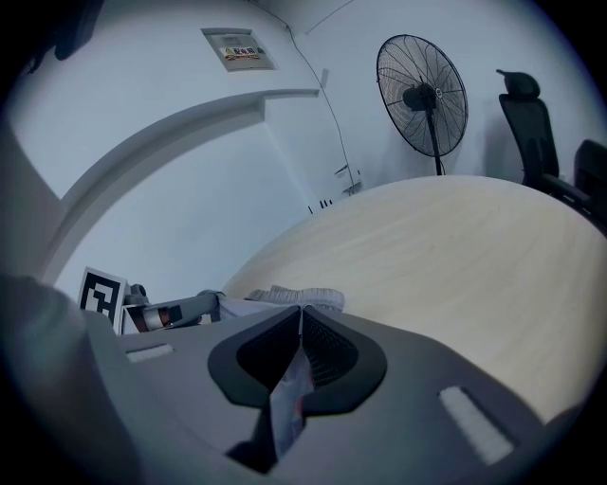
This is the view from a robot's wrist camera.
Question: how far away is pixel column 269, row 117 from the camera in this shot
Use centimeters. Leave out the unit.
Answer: 81.0

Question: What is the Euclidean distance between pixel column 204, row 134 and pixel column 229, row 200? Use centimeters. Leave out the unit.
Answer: 42.9

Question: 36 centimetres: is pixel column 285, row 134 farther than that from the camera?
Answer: Yes

